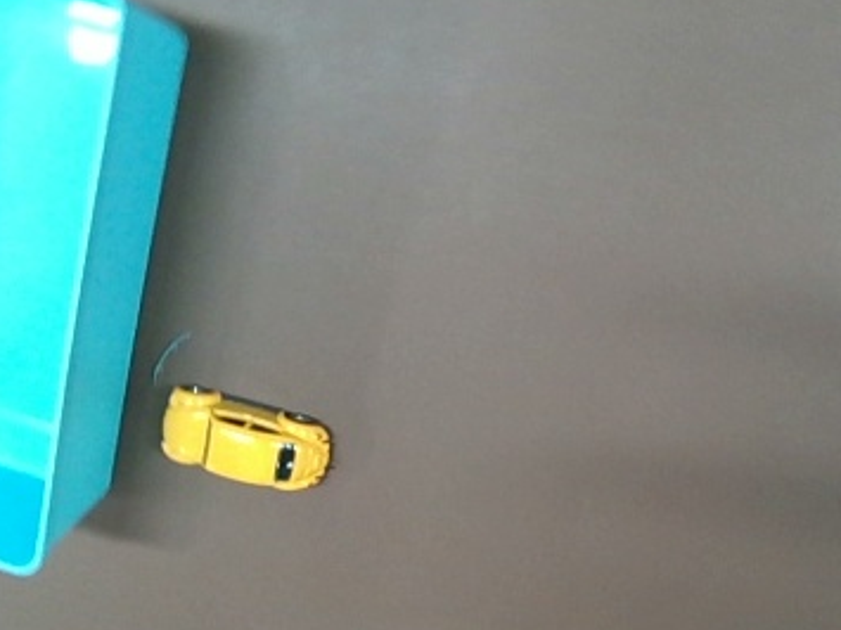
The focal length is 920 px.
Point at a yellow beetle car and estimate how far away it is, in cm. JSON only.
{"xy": [247, 441], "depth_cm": 56.5}
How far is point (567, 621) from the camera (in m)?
0.617
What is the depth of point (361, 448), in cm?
59.4
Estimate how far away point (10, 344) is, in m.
0.596
